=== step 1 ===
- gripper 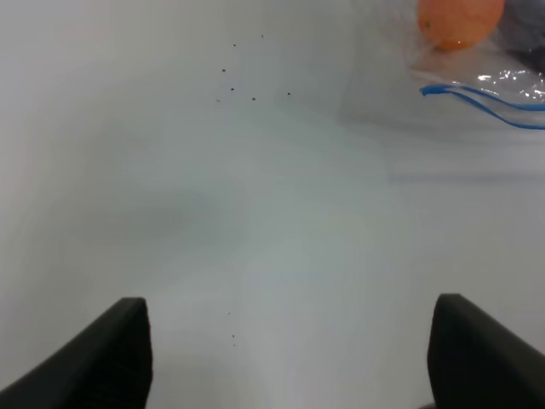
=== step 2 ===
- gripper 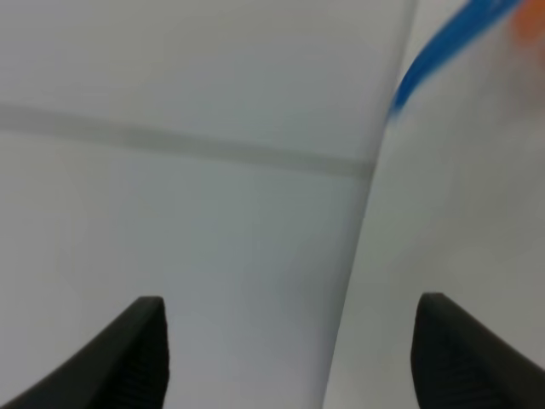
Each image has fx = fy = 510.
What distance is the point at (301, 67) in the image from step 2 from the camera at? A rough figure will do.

From where the picture was taken, the point at (301, 67) in the image from step 2 is about 0.53 m away.

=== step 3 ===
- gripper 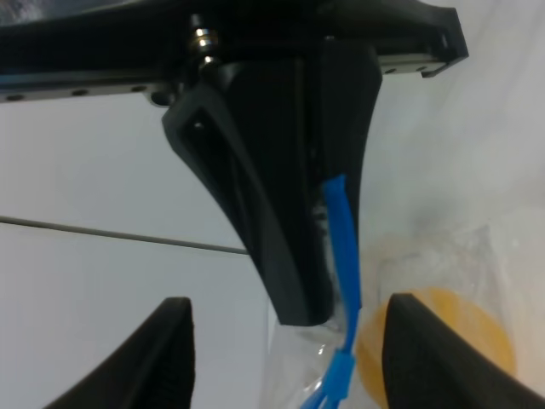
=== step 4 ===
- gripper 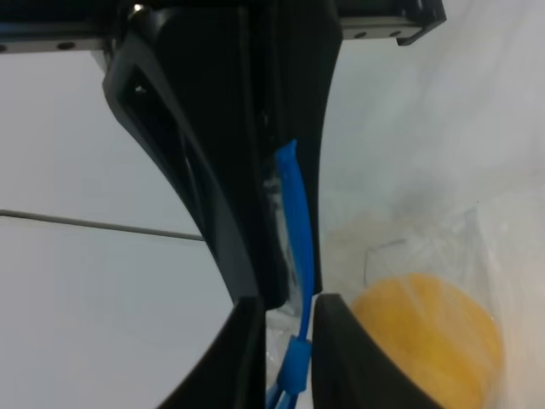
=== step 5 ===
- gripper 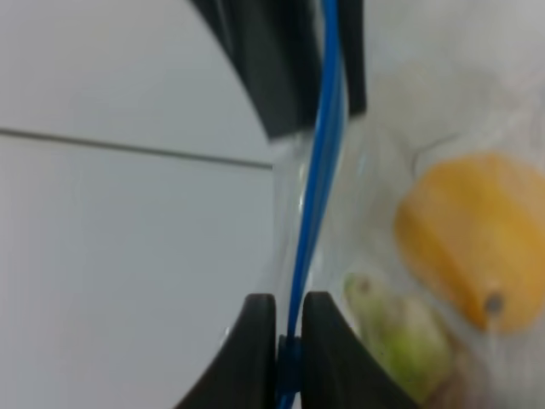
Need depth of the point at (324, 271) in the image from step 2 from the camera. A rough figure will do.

Relative to the camera, the point at (324, 271) in the image from step 2 sits at a depth of 0.63 m.

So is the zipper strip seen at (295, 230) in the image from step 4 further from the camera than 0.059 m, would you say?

yep

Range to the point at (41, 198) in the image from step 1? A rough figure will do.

The z-distance from the camera to the point at (41, 198) in the image from step 1 is 0.43 m.

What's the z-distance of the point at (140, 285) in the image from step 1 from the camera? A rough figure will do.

The z-distance from the camera to the point at (140, 285) in the image from step 1 is 0.41 m.

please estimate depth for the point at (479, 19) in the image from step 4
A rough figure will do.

The scene depth at the point at (479, 19) in the image from step 4 is 0.29 m.

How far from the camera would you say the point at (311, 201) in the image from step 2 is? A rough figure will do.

The camera sees the point at (311, 201) in the image from step 2 at a depth of 0.59 m.

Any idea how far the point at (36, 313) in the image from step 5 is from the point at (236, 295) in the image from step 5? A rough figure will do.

A straight line from the point at (36, 313) in the image from step 5 to the point at (236, 295) in the image from step 5 would be 0.18 m long.

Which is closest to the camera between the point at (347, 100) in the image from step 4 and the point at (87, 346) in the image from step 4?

Comparing how far the point at (347, 100) in the image from step 4 and the point at (87, 346) in the image from step 4 are from the camera, the nearer is the point at (347, 100) in the image from step 4.

